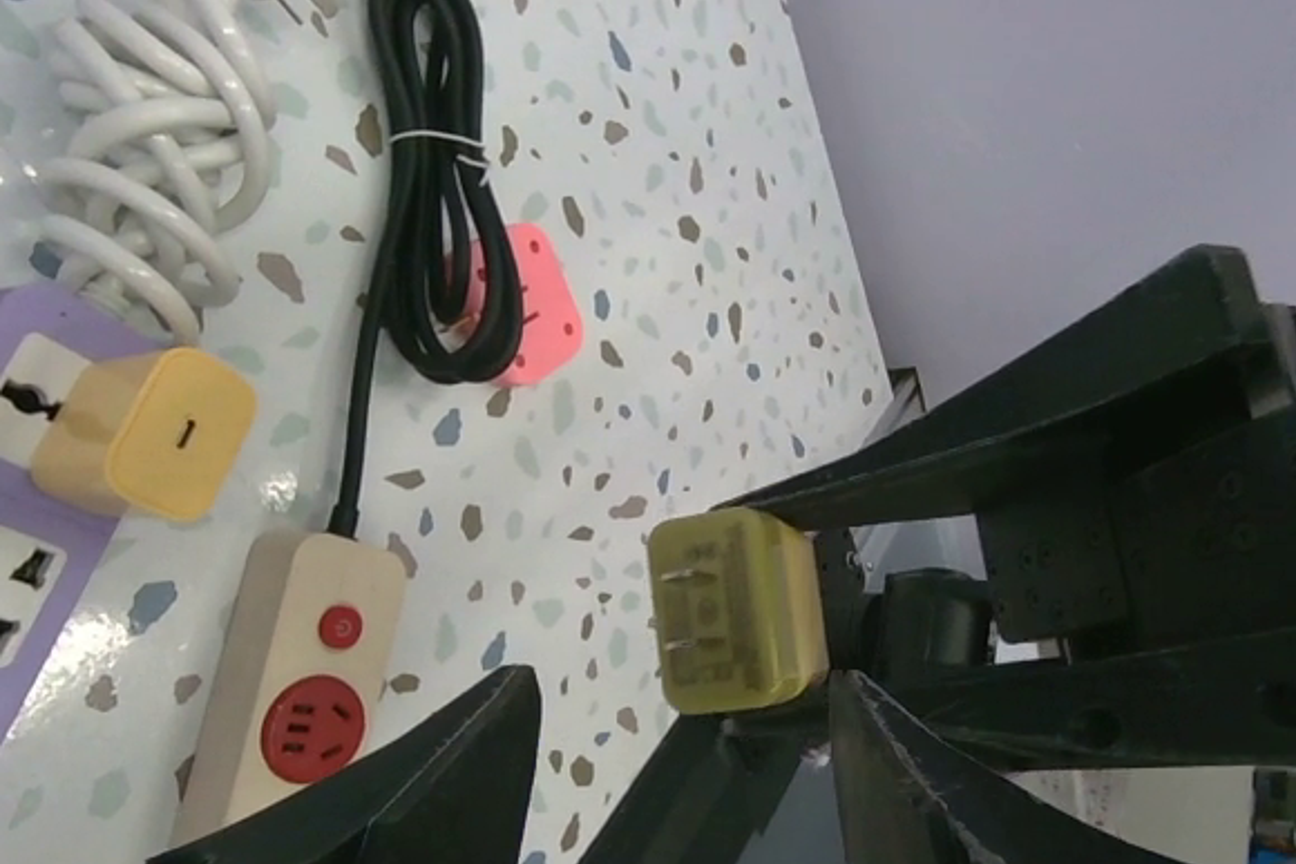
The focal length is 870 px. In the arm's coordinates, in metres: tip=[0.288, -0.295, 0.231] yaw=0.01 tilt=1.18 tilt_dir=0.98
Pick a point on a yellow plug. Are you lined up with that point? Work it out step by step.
Yellow plug: at (146, 436)
Going straight down, the gripper lands at: (137, 616)
Error right in the picture ≈ -0.028 m
Error up in the picture ≈ 0.049 m
Picture right, in the arm's axes = (cos(yaw), sin(yaw)) = (cos(0.01), sin(0.01)) = (1.000, 0.010)
Picture up, in the arm's axes = (-sin(yaw), cos(yaw)) = (-0.010, 1.000)
Move = error right · picture right + error up · picture up = -0.028 · (1.000, 0.010) + 0.049 · (-0.010, 1.000) = (-0.028, 0.049) m
Target = tip + move = (0.288, -0.295) + (-0.028, 0.049) = (0.260, -0.246) m
Distance to move = √((-0.028)² + 0.049²) = 0.056 m
Lined up (within 0.02 m)? 0.056 ≥ 0.02, so no
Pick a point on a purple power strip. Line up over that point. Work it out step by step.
Purple power strip: at (32, 309)
Going straight down, the gripper lands at: (137, 616)
Error right in the picture ≈ -0.040 m
Error up in the picture ≈ 0.084 m
Picture right, in the arm's axes = (cos(yaw), sin(yaw)) = (cos(0.01), sin(0.01)) = (1.000, 0.010)
Picture up, in the arm's axes = (-sin(yaw), cos(yaw)) = (-0.010, 1.000)
Move = error right · picture right + error up · picture up = -0.040 · (1.000, 0.010) + 0.084 · (-0.010, 1.000) = (-0.041, 0.084) m
Target = tip + move = (0.288, -0.295) + (-0.041, 0.084) = (0.247, -0.211) m
Distance to move = √((-0.041)² + 0.084²) = 0.093 m
Lined up already (within 0.02 m)? 0.093 ≥ 0.02, so no
